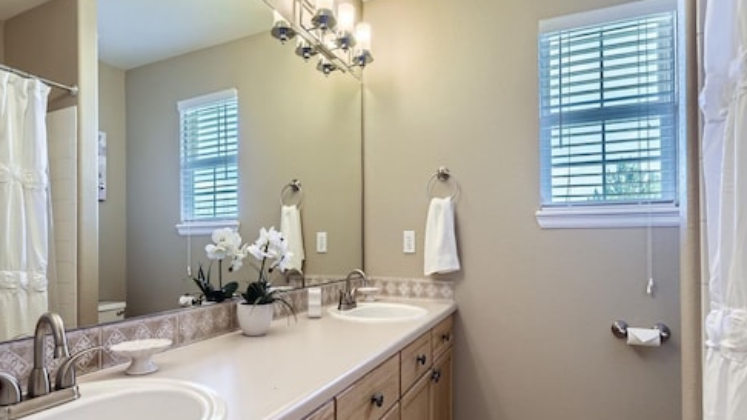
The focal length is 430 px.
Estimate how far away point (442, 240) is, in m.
2.174
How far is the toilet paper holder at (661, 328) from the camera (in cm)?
186.7
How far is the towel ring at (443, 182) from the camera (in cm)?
226.1
